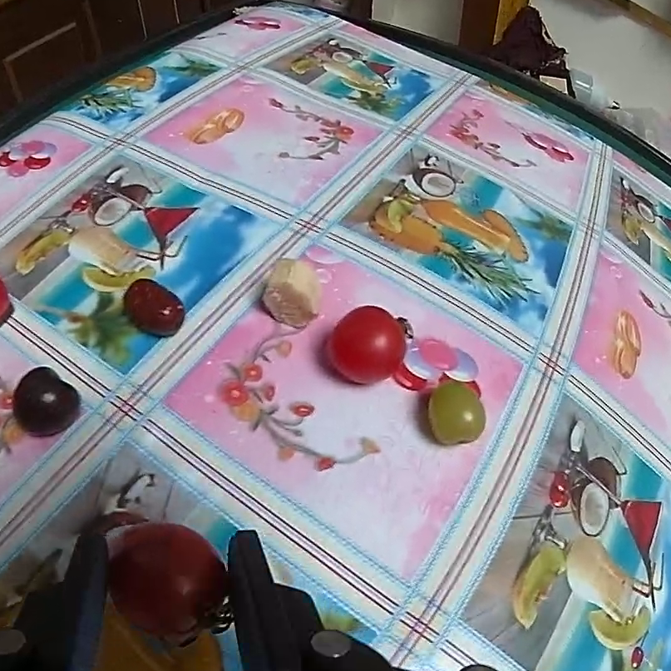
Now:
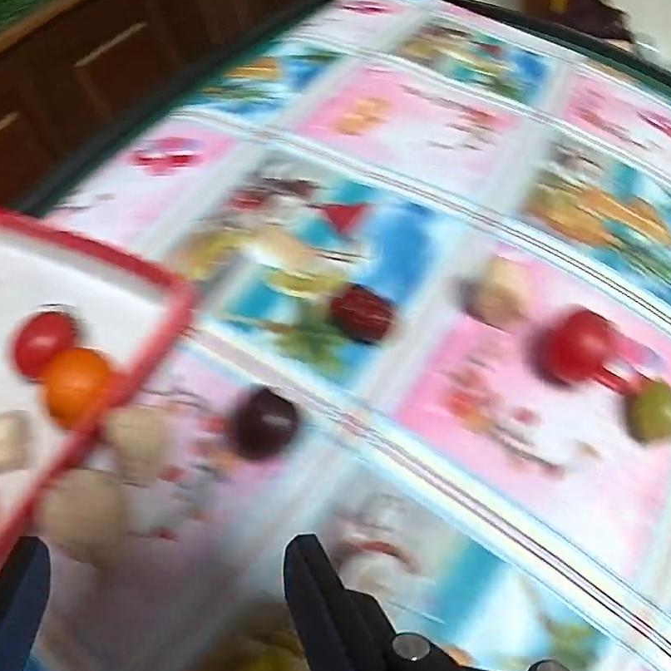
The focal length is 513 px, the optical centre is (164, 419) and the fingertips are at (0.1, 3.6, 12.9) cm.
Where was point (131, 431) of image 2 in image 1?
out of view
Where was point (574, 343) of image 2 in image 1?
[364, 342]
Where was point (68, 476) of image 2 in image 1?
out of view
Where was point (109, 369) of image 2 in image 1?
out of view
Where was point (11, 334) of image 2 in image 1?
out of view
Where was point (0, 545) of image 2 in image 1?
out of view
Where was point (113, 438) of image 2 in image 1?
out of view
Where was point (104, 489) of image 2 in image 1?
out of view
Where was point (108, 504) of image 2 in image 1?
out of view
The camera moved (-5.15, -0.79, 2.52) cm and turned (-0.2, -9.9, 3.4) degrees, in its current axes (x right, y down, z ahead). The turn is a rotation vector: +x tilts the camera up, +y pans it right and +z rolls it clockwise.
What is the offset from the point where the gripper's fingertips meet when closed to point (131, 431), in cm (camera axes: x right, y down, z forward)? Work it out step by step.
In image 1: out of view, so can't triangulate
Estimated depth ≈ 19.2 cm
Right of the camera = (x − centre x) × depth ÷ focal length = (131 − 164) × 19.2 ÷ 513 = -1.2 cm
Down from the camera = (y − centre y) × depth ÷ focal length = (431 − 419) × 19.2 ÷ 513 = 0.4 cm
Offset = (right, down, depth) − fingertips = (-1.2, 0.4, 19.2) − (0.1, 3.6, 12.9) = (-1.3, -3.2, 6.3) cm
Would the fingertips close on that exact spot? no
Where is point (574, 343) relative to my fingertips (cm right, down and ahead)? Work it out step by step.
In image 1: (364, 342)
Lens distortion: too large to triangulate
Estimated depth ≈ 14.6 cm
Right of the camera ≈ 15.5 cm
Down from the camera ≈ -2.9 cm
Offset = (right, down, depth) − fingertips = (15.5, -2.9, 14.6) − (0.1, 3.6, 12.9) = (15.4, -6.5, 1.7) cm
Would the fingertips close on that exact spot? no
